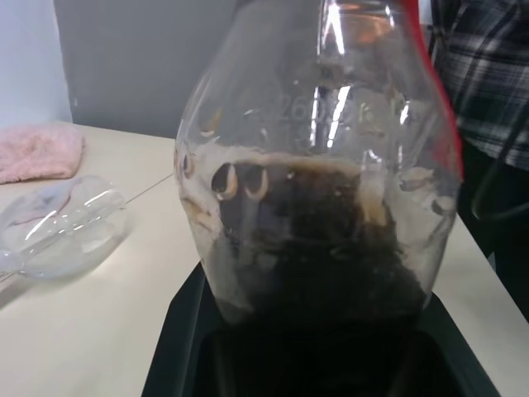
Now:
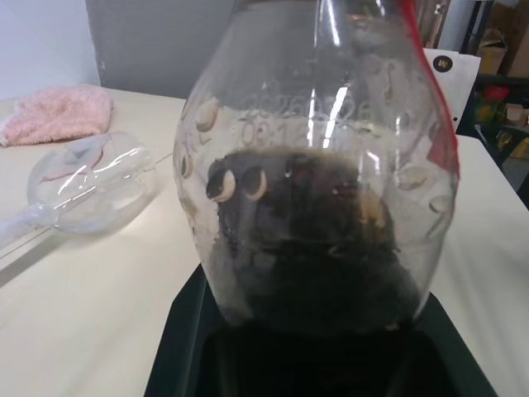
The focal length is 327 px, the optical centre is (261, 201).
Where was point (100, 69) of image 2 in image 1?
[72, 107]
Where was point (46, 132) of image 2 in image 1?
[14, 172]
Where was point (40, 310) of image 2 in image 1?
out of view
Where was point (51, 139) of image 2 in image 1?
[19, 179]
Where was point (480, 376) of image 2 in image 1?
on the gripper
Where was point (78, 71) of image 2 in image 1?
[50, 109]
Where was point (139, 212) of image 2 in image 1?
[109, 254]
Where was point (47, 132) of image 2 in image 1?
[15, 172]
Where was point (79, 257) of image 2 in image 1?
[45, 303]
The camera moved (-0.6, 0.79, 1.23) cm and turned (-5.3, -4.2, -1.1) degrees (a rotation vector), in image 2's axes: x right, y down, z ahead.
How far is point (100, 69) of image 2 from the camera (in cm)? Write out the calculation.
Same point in image 1: (72, 107)
Lens distortion: small
With the camera's turn undone = (72, 107) rotated by (5.3, 4.2, 1.1) degrees = (100, 74)
Shift in y = 74 - 69 = 5 px, too small to triangulate
Estimated depth ≈ 74.3 cm
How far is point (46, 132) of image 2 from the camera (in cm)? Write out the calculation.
Same point in image 1: (14, 172)
Lens distortion: small
With the camera's turn undone = (14, 172) rotated by (5.3, 4.2, 1.1) degrees = (48, 139)
Shift in y = 139 - 132 = 7 px, too small to triangulate
Estimated depth ≈ 44.8 cm
